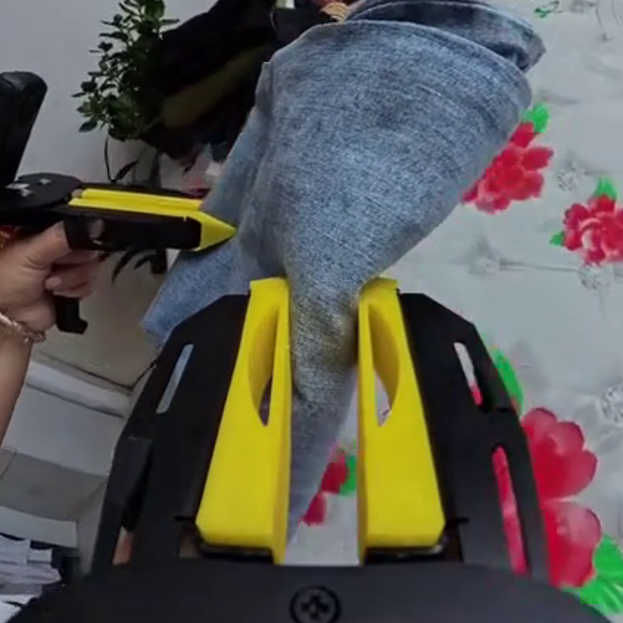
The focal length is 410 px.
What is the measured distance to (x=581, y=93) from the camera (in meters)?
0.352

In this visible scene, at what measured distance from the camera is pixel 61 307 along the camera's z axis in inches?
10.81

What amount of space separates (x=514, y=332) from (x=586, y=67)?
1.072ft

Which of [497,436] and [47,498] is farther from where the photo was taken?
[47,498]

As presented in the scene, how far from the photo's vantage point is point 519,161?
378mm

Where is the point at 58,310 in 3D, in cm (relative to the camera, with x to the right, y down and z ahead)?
(-18.9, 0.1, 27.5)

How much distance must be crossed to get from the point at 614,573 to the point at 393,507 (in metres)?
0.256

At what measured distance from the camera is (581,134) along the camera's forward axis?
338 mm

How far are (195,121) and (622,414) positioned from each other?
0.765 meters

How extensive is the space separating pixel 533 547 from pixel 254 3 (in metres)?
0.674

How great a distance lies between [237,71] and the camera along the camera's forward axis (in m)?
0.563

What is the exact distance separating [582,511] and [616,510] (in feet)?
0.077

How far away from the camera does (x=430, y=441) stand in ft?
0.241

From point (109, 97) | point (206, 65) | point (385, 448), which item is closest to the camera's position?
point (385, 448)

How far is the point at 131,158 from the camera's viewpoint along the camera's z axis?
3.953ft

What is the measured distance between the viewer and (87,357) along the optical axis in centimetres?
200.4

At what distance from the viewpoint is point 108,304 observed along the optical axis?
6.066ft

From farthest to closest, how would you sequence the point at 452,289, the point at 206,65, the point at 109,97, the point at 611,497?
the point at 109,97 > the point at 206,65 > the point at 452,289 > the point at 611,497

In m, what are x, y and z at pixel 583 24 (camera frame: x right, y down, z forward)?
(0.349, -0.356, 0.378)

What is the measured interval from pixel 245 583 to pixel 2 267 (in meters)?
0.285

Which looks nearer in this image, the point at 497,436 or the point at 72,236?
the point at 497,436

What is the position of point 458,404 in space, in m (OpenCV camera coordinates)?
(0.029, 0.019, 0.079)

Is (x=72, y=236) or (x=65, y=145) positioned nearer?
(x=72, y=236)
